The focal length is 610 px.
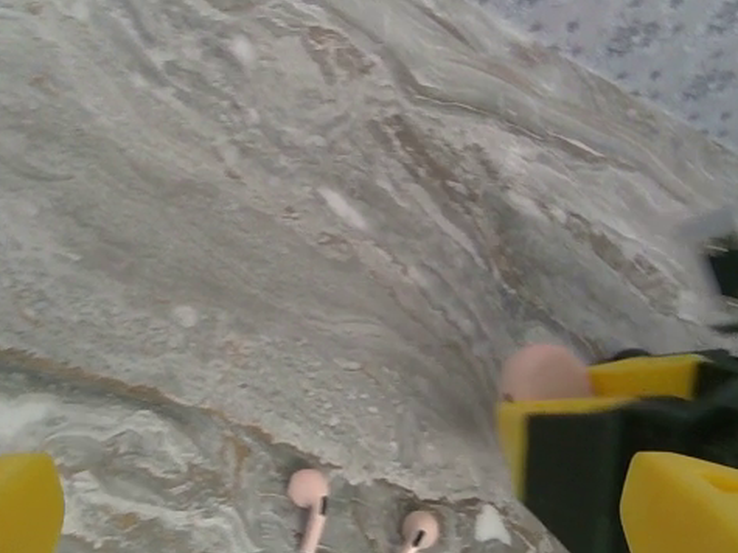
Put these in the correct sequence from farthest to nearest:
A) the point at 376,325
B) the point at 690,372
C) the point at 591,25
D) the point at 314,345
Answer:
the point at 591,25 → the point at 376,325 → the point at 314,345 → the point at 690,372

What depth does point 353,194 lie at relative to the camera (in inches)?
13.68

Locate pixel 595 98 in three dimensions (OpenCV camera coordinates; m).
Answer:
(0.206, -0.162, 0.562)

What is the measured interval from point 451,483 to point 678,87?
527 millimetres

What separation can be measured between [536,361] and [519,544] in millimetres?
103

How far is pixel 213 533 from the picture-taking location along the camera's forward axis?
0.23 m

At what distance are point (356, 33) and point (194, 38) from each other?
124 millimetres

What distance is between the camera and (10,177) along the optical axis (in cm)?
24.5

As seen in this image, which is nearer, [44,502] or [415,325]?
[44,502]

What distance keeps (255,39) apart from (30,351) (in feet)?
0.74

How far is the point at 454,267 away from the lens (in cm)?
36.7

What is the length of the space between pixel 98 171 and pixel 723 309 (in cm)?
25.2

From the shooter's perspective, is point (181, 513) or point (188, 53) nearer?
point (181, 513)

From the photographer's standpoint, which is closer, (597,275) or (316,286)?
(316,286)

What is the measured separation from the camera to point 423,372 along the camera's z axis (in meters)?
0.32

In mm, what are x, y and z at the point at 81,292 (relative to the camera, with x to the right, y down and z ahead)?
(-118, 7, 243)

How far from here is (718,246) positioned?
196 mm

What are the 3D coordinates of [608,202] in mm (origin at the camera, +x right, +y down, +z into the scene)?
(190, -59, 495)

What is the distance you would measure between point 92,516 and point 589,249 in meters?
0.37

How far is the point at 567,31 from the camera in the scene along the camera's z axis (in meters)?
0.57

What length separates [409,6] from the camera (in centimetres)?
46.2

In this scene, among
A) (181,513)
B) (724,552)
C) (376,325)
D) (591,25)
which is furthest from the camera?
(591,25)

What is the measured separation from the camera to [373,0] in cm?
44.1
